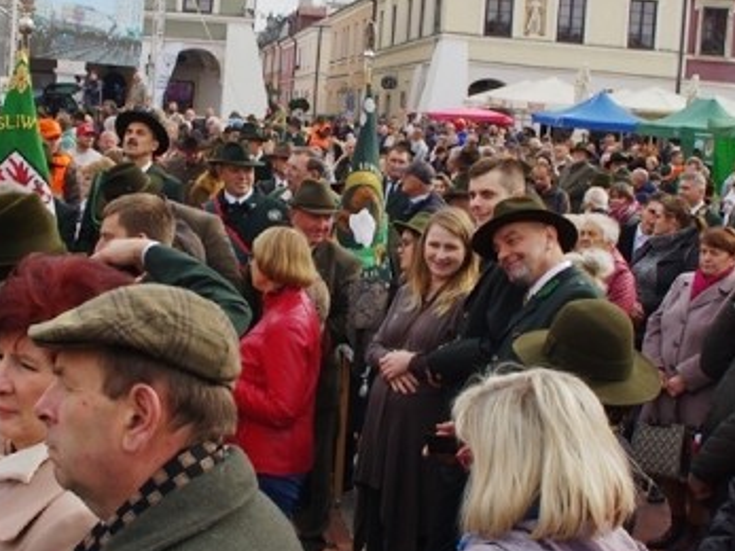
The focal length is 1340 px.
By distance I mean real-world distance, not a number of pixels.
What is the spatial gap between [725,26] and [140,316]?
176ft

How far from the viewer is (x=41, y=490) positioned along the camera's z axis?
2.53m

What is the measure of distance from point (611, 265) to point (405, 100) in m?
51.3

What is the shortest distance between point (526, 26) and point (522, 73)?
181 centimetres

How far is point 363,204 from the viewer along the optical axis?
907cm

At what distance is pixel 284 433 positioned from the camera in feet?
19.6

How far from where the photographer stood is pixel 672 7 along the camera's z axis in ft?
172

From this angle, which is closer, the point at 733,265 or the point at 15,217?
the point at 15,217

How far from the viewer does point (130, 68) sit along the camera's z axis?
4065cm

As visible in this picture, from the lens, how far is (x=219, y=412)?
216 centimetres

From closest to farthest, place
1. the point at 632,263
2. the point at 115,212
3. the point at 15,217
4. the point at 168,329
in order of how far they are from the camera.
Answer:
the point at 168,329 < the point at 15,217 < the point at 115,212 < the point at 632,263

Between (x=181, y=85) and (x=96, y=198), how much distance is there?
47.2m

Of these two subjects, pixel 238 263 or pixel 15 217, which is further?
pixel 238 263

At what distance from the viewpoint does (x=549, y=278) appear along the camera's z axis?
5.38 meters

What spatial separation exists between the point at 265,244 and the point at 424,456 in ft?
3.76

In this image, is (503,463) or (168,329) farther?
(503,463)

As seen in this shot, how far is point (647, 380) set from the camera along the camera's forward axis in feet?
14.8

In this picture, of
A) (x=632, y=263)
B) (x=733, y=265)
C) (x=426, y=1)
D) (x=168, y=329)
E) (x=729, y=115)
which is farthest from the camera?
(x=426, y=1)

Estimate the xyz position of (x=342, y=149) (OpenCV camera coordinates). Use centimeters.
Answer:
(-41, -199, 2107)

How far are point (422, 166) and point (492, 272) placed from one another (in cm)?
458

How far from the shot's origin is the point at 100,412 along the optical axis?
2112mm

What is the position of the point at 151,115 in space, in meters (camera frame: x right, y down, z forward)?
(-1.38, -1.02, 8.48)

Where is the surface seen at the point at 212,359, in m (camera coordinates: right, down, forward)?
(-0.25, 0.13, 2.15)
